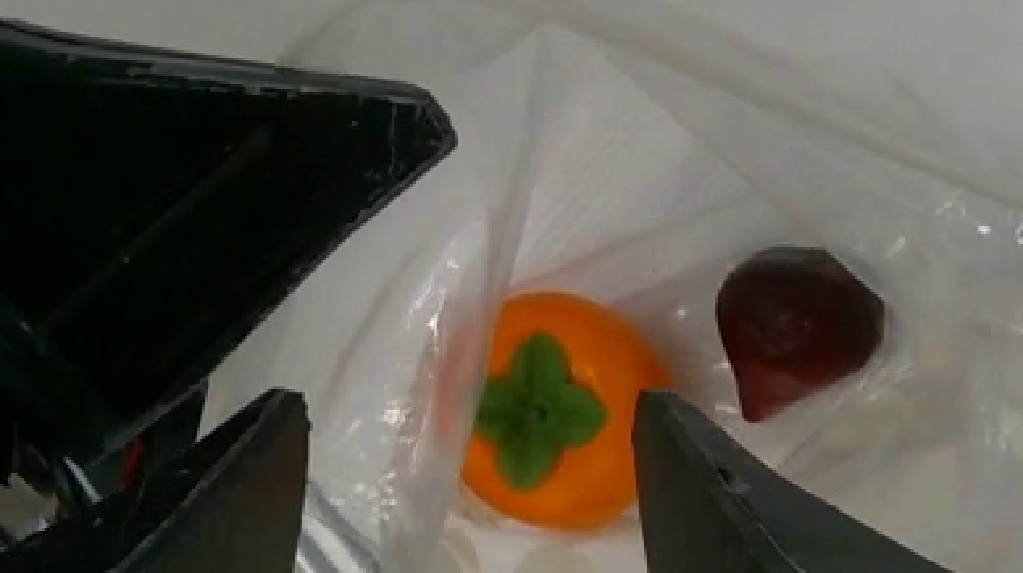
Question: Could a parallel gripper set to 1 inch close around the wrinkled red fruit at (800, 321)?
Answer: No

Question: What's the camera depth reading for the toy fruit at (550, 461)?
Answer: 13.3 inches

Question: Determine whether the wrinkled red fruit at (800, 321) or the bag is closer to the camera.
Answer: The wrinkled red fruit

